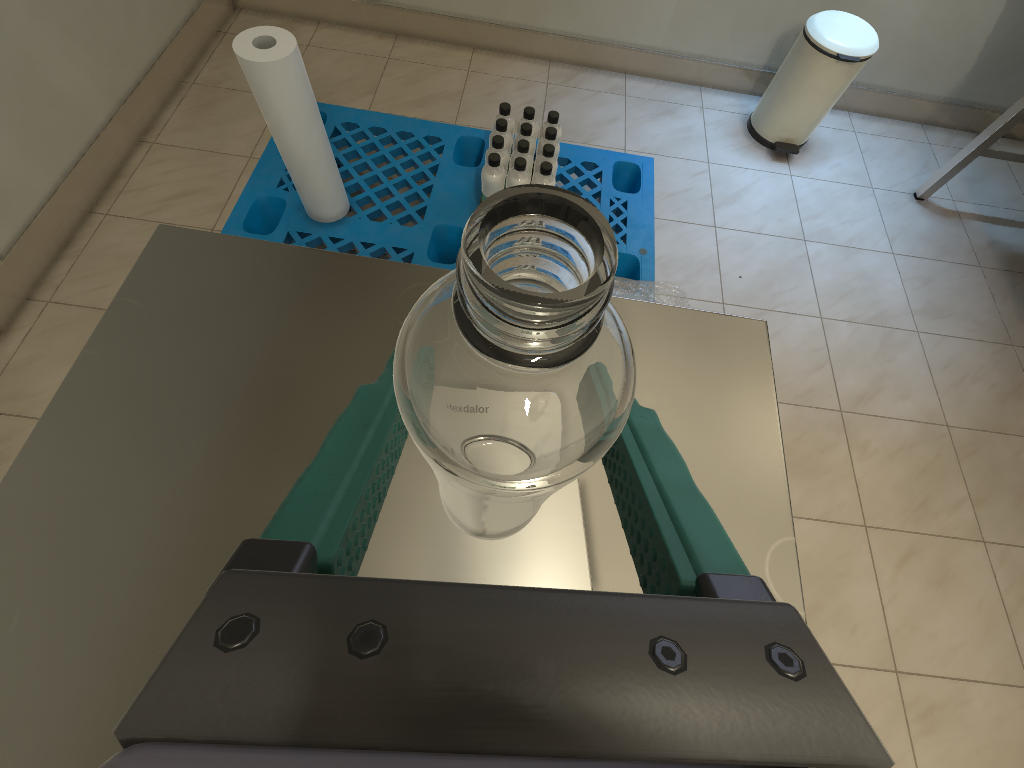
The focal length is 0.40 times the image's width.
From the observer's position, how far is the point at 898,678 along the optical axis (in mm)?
1022

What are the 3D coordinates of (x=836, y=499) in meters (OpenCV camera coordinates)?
(0.883, 0.314, 1.185)

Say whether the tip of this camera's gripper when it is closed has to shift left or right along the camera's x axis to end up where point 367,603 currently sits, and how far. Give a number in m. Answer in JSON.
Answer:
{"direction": "left", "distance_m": 0.017}

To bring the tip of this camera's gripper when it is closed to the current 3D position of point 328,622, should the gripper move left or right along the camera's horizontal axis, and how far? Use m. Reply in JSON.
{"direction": "left", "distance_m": 0.021}

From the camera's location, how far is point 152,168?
4.768ft

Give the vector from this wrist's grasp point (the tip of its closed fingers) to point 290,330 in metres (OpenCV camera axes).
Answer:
(-0.186, -0.040, 0.202)

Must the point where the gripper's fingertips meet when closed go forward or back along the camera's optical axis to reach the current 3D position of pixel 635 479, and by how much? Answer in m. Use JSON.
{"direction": "back", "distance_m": 0.064}

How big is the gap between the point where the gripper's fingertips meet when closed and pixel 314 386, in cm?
24.2

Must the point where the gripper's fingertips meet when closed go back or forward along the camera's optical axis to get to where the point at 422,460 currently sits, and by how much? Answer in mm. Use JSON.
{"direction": "forward", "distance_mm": 149}

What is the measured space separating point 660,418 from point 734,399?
0.072 metres

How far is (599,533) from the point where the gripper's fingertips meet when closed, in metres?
0.206

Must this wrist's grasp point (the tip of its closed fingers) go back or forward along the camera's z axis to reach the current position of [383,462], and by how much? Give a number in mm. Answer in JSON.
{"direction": "back", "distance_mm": 64}

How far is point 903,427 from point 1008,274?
2.887 feet

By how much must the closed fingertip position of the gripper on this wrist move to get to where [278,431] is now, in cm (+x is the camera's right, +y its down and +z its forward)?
(-17.8, 4.2, 16.7)

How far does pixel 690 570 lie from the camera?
0.262 ft

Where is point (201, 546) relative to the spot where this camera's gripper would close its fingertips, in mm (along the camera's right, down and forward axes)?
(-211, 117, 131)

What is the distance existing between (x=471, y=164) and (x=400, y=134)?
243 mm

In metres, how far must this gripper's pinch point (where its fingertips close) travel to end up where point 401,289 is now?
0.261

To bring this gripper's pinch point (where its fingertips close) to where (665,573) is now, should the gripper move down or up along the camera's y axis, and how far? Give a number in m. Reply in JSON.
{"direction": "down", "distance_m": 0.042}

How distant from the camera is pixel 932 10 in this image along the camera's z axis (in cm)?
156.6
